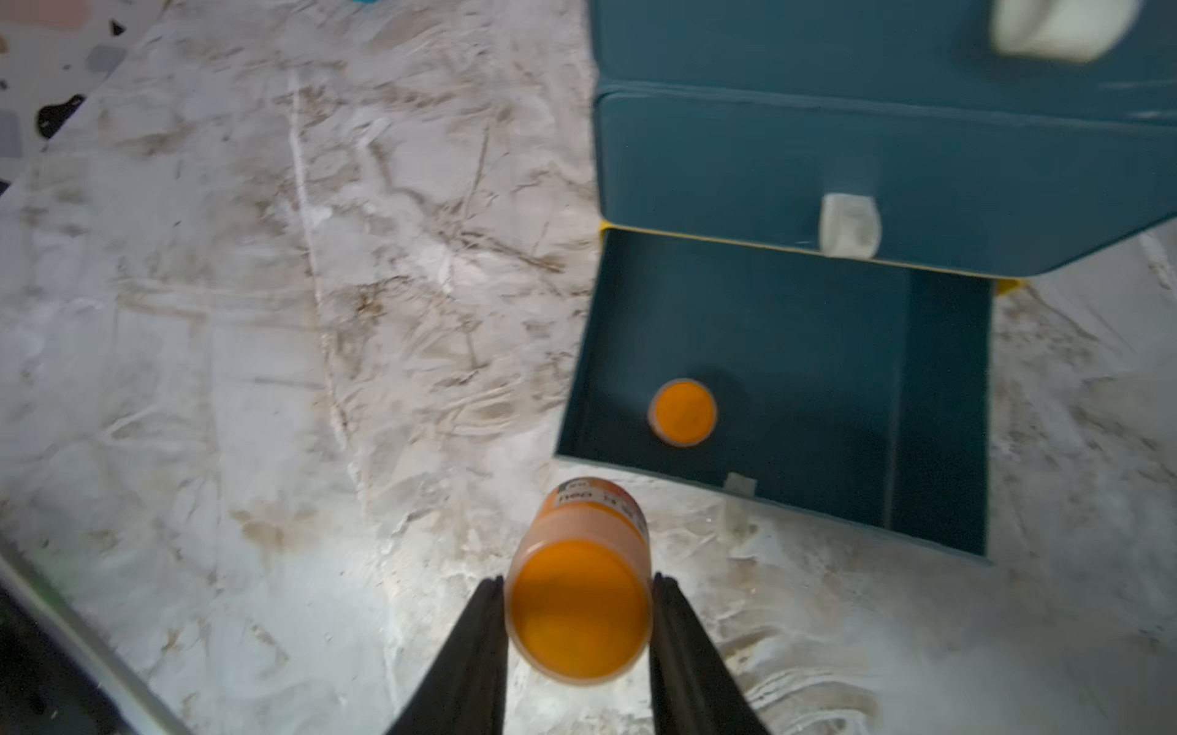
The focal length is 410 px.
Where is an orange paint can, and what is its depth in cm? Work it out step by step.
Pixel: (578, 577)
Edges: (506, 583), (650, 580)
Size in the image = √((650 − 506)² + (583 − 580)²) = 144 px
Real size ≈ 3.0 cm
Distance from the camera = focal length × real size / size in the image = 410 × 3.0 / 144 = 8.5 cm
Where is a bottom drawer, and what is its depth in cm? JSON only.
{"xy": [835, 353], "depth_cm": 24.8}
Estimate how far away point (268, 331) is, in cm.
28.8
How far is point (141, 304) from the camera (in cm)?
30.2
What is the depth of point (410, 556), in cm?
24.7
